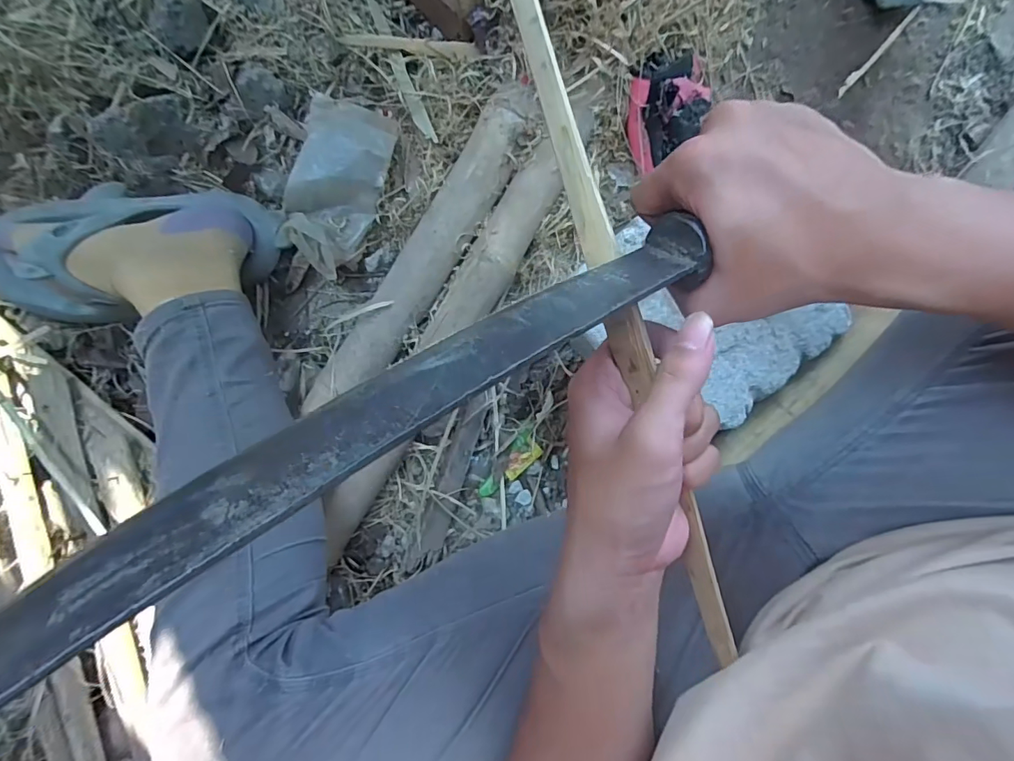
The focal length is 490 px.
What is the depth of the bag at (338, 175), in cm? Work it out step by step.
Edges: (364, 107), (314, 269)
True span ~ 17.4 cm
Span in pixels = sqrt((364 - 314)**2 + (269 - 107)**2) = 170 px
Distance = focal length * true span / span in pixels = 490 * 17.4 / 170 = 50.2 cm
